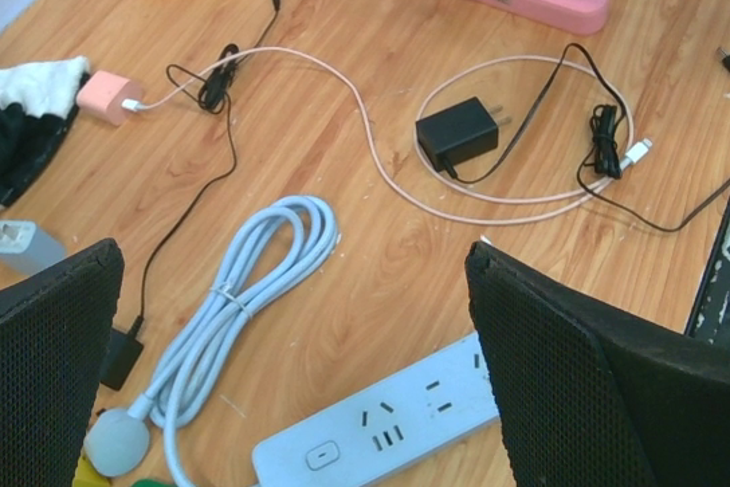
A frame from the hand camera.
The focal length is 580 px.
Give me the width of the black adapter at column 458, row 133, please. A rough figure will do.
5 cm
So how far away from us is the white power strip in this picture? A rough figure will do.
31 cm
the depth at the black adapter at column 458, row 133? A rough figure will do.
41 cm
